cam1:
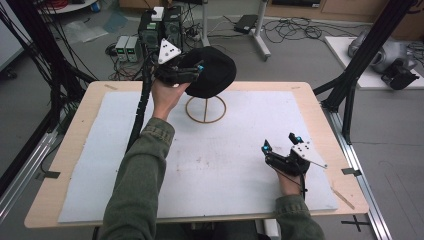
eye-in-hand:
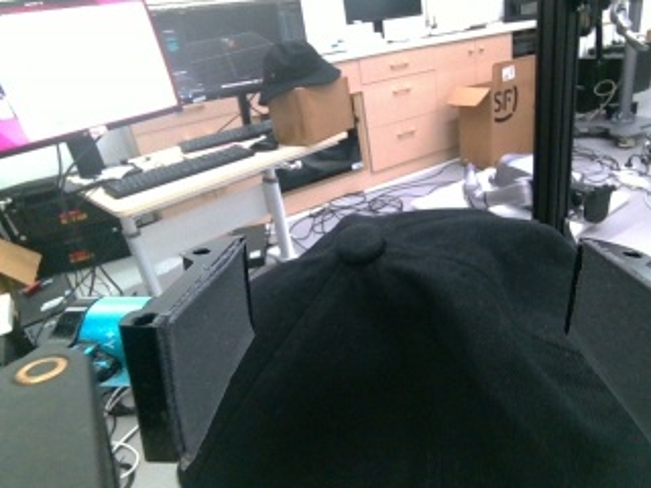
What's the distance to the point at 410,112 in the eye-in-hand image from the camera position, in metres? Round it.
about 2.8 m
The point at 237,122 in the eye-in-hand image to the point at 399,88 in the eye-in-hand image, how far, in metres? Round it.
about 1.1 m
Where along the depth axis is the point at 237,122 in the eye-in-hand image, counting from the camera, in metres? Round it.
about 2.3 m
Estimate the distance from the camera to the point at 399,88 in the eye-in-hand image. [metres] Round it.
about 2.7 m
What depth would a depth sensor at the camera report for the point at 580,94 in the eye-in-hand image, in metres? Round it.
about 3.3 m
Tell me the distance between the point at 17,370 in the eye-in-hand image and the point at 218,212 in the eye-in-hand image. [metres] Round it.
about 1.8 m
